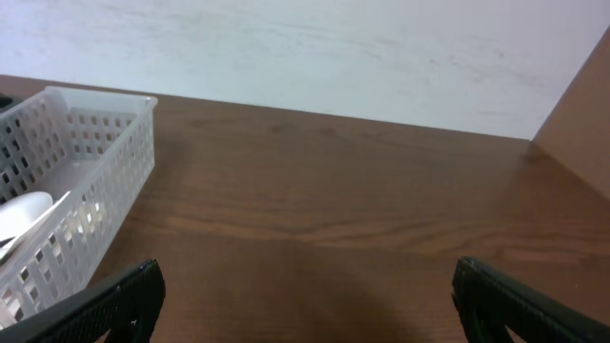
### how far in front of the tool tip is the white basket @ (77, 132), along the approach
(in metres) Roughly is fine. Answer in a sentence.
Depth-wise, along the approach, the white basket lies in front of the fingers by 0.28 metres.

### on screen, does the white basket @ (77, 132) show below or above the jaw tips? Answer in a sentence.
In the picture, the white basket @ (77, 132) is above the jaw tips.

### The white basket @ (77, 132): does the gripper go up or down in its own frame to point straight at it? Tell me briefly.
You'd move down.

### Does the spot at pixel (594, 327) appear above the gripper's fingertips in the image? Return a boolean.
False.

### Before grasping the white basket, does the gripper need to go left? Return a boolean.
True

